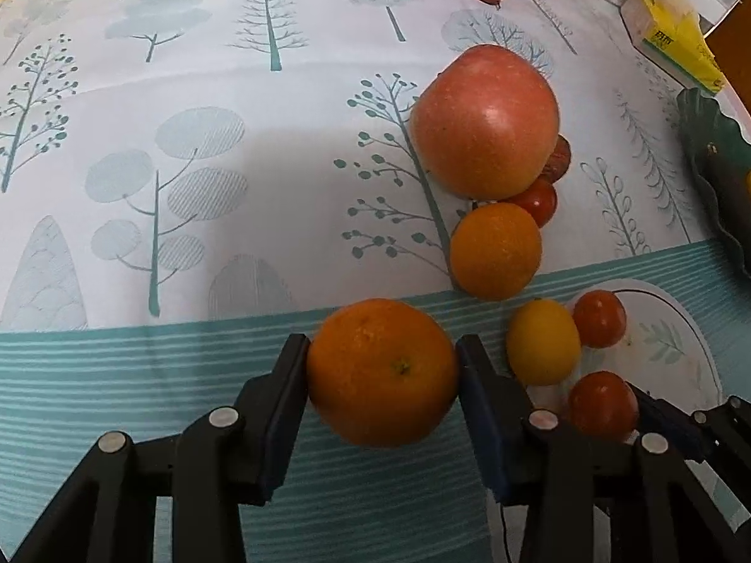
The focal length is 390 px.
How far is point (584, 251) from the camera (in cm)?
19.2
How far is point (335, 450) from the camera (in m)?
0.13
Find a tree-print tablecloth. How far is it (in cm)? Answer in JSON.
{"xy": [204, 85], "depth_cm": 18.0}
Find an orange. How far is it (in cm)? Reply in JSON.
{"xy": [383, 372], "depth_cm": 9.7}
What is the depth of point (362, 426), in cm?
9.9
